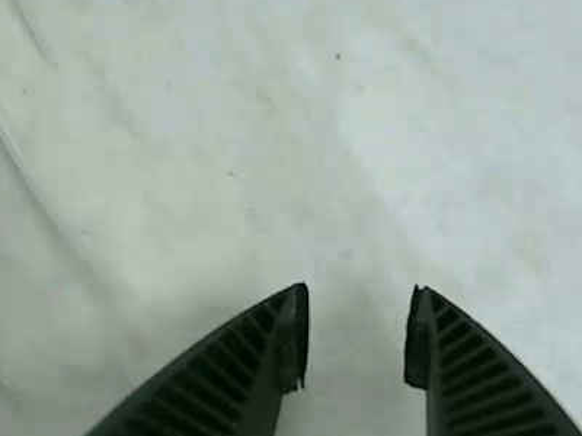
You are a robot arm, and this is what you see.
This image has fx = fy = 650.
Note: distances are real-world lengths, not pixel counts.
Pixel (389, 303) lies at a distance from pixel (432, 387) of about 4.4 cm.
The estimated depth of pixel (316, 2) from the camera is 16.3 cm.
Pixel (389, 303) has a depth from the camera of 14.8 cm.
The direct distance between pixel (316, 2) and pixel (533, 140) works out to 6.2 cm.
